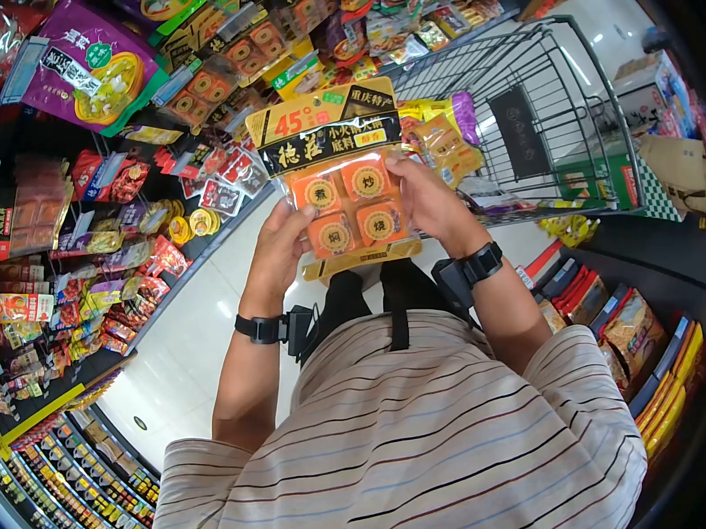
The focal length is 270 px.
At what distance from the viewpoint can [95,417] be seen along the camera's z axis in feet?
5.638

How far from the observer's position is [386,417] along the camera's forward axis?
0.195 meters

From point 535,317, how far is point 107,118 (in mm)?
726

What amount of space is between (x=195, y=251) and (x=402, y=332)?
118.3 cm

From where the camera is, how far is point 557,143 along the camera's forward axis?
53.5 cm

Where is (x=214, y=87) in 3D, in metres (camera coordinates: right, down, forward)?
(-0.308, -0.416, 0.469)

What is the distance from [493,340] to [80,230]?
81.1cm

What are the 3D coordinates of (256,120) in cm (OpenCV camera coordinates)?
(-11.7, -18.2, 29.2)

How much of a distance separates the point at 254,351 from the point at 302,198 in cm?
21.4

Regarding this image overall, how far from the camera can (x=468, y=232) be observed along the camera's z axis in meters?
0.314

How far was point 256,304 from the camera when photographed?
13.07 inches

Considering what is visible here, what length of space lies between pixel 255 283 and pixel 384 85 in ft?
0.986

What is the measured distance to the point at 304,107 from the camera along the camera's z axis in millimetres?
292

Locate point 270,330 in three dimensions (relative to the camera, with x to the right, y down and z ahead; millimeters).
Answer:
(-108, 89, 342)

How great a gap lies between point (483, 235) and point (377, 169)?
160mm

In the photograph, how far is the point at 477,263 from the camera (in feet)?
1.042

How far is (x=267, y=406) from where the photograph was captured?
33.8 centimetres

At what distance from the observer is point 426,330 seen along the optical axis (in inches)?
14.83
